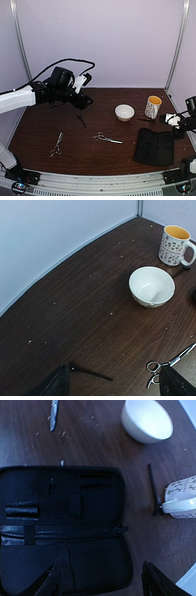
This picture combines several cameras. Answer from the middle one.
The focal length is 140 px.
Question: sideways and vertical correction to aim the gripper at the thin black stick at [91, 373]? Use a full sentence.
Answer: The sideways and vertical offset from the gripper's axis to the thin black stick at [91, 373] is 5.4 centimeters to the left and 18.8 centimeters down.

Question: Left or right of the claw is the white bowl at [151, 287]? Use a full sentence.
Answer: Relative to my fingers, the white bowl at [151, 287] is on my right.

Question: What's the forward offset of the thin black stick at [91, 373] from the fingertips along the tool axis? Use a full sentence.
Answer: The approach depth from the fingertips to the thin black stick at [91, 373] is about 13.4 centimeters.

